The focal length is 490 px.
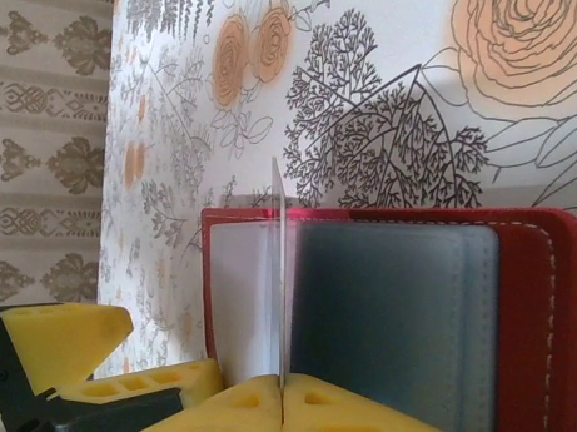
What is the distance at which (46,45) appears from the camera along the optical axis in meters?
0.548

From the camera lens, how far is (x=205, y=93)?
23.5cm

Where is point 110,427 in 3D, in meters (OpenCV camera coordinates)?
(-0.050, 0.060, 0.136)

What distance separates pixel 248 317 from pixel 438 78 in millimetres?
86

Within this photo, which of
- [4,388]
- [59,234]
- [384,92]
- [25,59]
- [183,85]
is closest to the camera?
[384,92]

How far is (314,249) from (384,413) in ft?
0.145

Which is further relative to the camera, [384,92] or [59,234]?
[59,234]

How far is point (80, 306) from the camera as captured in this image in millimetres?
255

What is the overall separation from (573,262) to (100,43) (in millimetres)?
610

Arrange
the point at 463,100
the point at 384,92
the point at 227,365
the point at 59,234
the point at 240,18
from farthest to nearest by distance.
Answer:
the point at 59,234
the point at 240,18
the point at 227,365
the point at 384,92
the point at 463,100

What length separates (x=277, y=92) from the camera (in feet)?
0.552

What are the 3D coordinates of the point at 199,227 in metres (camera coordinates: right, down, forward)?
(-0.043, 0.005, 0.236)

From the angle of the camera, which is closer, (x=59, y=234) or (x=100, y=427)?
(x=100, y=427)

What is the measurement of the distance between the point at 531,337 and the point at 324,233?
0.161ft

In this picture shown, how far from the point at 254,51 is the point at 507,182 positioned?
0.125 meters

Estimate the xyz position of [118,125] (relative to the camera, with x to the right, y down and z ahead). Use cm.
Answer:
(-16.0, -8.4, 45.2)

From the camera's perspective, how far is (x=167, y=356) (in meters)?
0.280

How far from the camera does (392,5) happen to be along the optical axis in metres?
0.117

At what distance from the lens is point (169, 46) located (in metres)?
0.299

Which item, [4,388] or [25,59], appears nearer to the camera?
[4,388]

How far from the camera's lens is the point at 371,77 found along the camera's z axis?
12.3 cm

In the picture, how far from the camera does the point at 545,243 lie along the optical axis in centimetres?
6.8

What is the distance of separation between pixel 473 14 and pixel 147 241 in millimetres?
277
